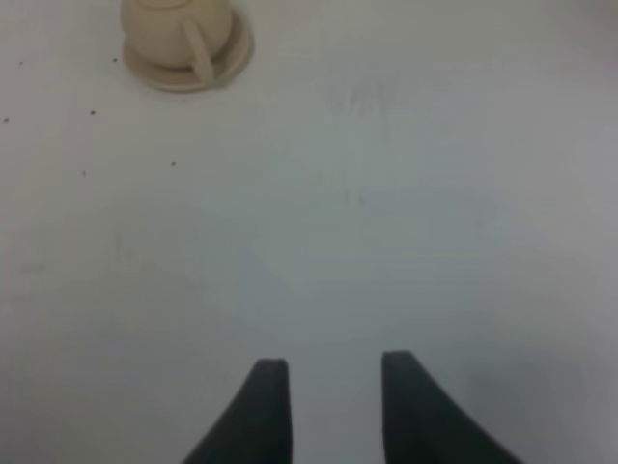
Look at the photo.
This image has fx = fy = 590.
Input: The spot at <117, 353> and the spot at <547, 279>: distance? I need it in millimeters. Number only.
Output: 288
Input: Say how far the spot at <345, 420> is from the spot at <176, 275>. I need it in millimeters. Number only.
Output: 151
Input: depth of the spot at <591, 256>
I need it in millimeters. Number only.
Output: 408
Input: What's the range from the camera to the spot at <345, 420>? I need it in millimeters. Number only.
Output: 351
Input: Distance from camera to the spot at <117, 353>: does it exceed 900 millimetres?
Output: Nope.
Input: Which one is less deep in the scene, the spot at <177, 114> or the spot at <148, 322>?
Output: spot at <148, 322>
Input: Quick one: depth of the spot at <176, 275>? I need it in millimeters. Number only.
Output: 409
